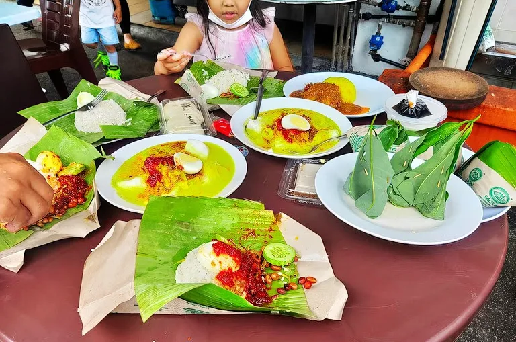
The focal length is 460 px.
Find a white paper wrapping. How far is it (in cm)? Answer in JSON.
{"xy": [122, 264], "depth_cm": 55.9}
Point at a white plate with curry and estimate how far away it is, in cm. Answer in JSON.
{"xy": [170, 170], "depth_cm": 69.0}
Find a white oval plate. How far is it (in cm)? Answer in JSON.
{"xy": [396, 216], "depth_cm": 63.7}
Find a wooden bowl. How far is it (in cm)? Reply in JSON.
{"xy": [451, 87], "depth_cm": 113.6}
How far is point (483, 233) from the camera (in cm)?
62.8
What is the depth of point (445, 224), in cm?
61.2
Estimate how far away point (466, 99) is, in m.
1.076
